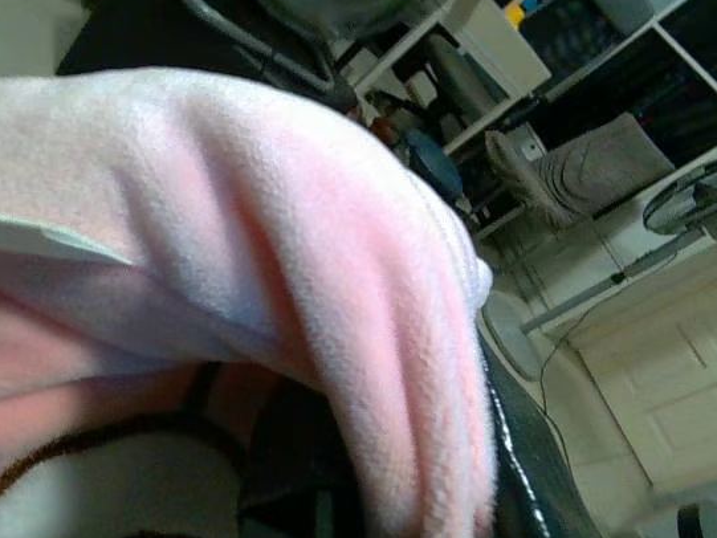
I need to know: is the point at (244, 141) nearer the camera than the point at (11, 509) is? Answer yes or no.
Answer: yes
Tell me how far into the scene the point at (367, 166) sits, measured from the camera. (in millimeters)
Answer: around 64 mm
The point at (502, 463) from the point at (11, 509), distance? (in millimeters)
Answer: around 81 mm
what is distance of the point at (130, 441) to the camera
(in millimeters)
Answer: around 93 mm
How far does the camera sit from the point at (502, 463)? (in millimeters)
Answer: around 62 mm
how far away is the point at (44, 469) from the camera in this shot
(in millimeters)
Answer: around 90 mm
